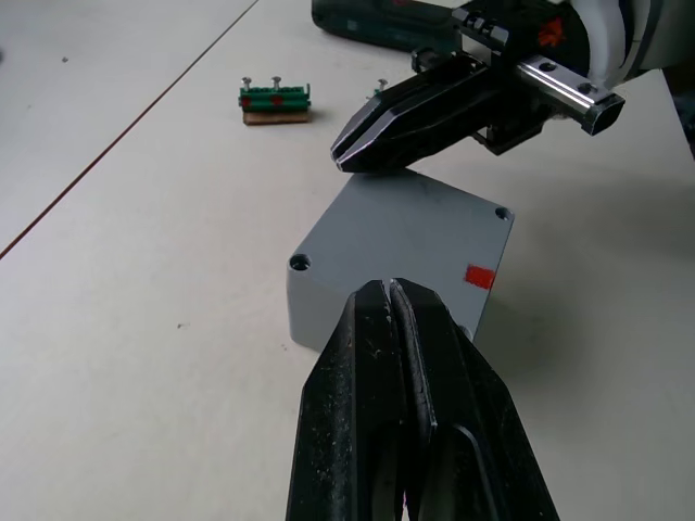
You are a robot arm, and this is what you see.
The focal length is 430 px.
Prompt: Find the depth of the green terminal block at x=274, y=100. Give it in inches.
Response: Maybe 11.3 inches.

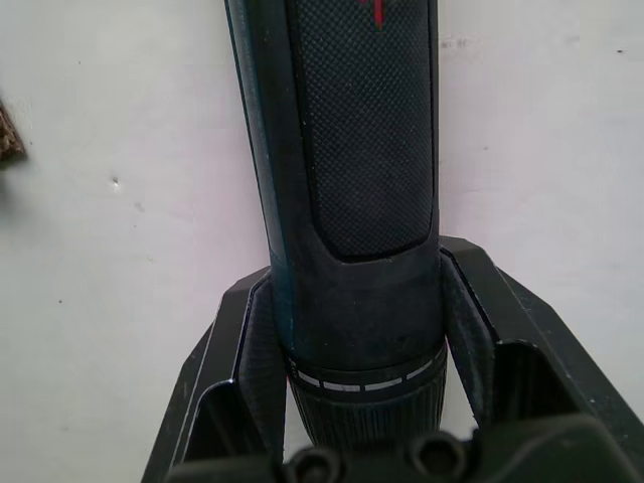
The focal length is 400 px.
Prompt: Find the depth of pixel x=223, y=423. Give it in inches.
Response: Maybe 2.5 inches.

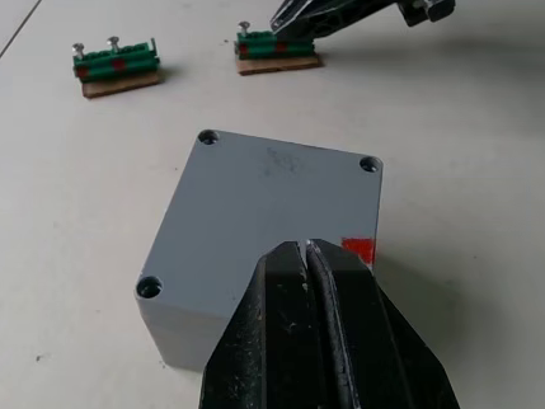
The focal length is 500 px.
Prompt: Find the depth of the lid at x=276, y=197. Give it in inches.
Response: Maybe 6.7 inches.

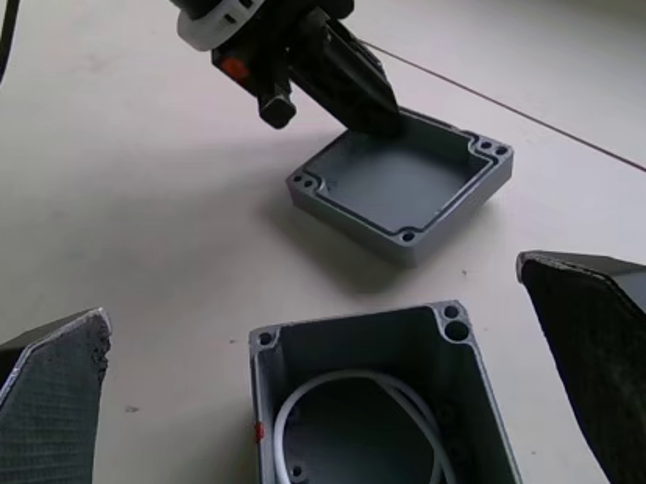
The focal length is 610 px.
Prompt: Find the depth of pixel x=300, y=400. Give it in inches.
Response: Maybe 8.1 inches.

